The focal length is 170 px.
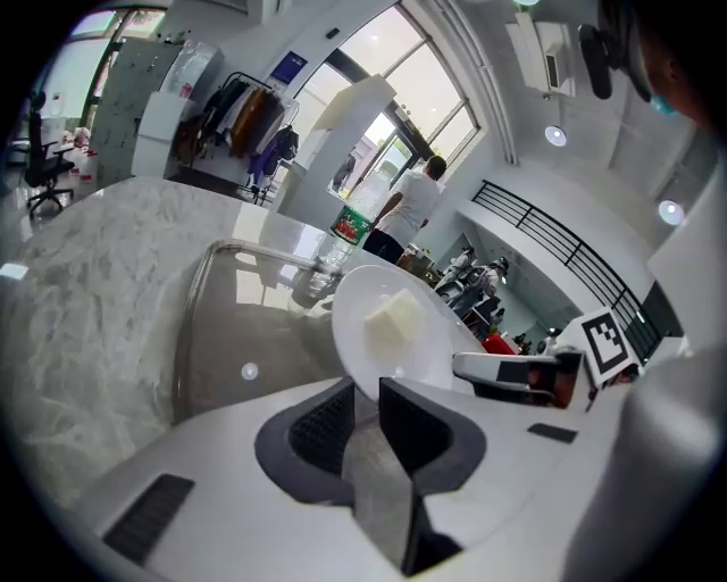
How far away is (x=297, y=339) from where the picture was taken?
0.564 ft

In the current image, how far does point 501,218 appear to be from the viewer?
3.48m

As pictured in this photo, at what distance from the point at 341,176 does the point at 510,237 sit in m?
4.11

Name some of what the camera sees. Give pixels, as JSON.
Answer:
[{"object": "railed balcony", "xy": [546, 226]}]

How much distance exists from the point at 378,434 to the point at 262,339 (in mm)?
147

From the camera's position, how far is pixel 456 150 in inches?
130.87

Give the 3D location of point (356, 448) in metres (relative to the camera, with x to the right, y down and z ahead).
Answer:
(-0.009, 0.137, 0.117)

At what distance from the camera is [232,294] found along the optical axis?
0.15 meters

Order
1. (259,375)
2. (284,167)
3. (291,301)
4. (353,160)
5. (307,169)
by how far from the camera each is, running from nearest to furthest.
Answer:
1. (259,375)
2. (291,301)
3. (307,169)
4. (284,167)
5. (353,160)

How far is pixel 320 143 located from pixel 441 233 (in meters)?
4.27

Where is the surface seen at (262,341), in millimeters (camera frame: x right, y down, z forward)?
(-98, 48, 144)

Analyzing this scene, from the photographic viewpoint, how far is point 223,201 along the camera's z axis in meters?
0.27

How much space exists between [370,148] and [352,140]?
84.65 inches

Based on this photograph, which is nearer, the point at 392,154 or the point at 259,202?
the point at 259,202

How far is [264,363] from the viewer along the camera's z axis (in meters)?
0.13

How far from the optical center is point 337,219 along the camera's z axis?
30.5cm

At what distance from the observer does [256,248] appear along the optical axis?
229mm

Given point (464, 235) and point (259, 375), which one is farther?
point (464, 235)
